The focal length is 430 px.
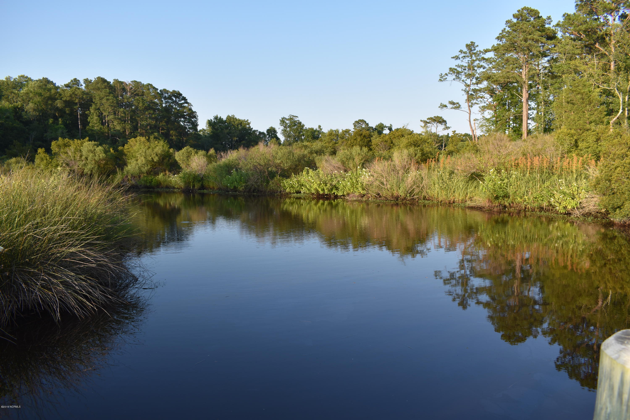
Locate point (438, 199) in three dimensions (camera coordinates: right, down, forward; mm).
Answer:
(5648, -494, 19531)

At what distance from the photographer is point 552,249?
934 centimetres

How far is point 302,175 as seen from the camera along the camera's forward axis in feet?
89.5

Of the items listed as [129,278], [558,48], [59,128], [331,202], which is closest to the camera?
[129,278]

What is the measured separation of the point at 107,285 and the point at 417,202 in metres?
15.5

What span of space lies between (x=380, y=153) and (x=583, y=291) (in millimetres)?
23708

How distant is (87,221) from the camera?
661 centimetres

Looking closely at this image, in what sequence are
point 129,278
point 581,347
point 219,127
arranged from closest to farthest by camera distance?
1. point 581,347
2. point 129,278
3. point 219,127

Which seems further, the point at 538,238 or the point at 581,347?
the point at 538,238

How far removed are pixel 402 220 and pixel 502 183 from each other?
15.6ft

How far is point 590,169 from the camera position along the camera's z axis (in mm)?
13766

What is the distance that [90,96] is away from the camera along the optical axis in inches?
2606

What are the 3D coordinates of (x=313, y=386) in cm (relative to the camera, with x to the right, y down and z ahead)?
(-1, 156, 379)

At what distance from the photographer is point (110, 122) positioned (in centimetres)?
6488

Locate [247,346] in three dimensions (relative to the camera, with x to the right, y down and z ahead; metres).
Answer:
(-0.73, 1.47, 4.59)

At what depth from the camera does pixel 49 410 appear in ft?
11.6

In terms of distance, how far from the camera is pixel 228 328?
507 centimetres

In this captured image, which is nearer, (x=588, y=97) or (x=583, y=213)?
(x=583, y=213)

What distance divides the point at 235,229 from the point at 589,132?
19775 millimetres

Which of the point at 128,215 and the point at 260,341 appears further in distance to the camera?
the point at 128,215

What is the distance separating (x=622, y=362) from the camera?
1.66 metres

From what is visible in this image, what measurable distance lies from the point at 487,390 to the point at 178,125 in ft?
236

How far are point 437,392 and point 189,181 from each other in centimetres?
3415
